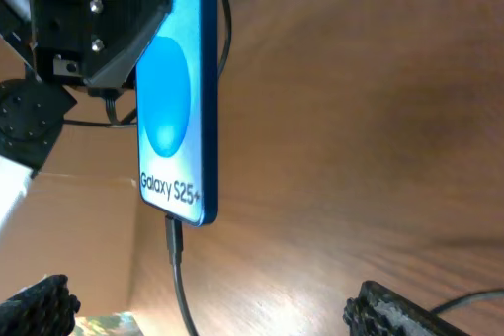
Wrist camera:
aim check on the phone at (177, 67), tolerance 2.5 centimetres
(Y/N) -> N
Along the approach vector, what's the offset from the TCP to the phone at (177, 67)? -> 7 centimetres
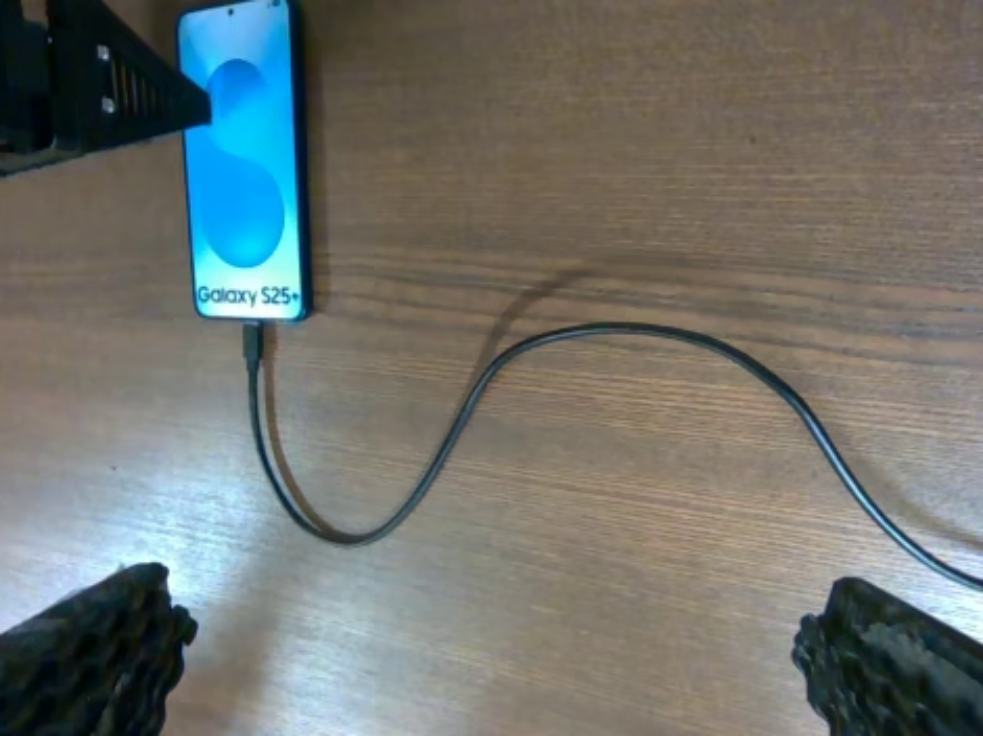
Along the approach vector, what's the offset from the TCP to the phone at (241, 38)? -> 30 centimetres
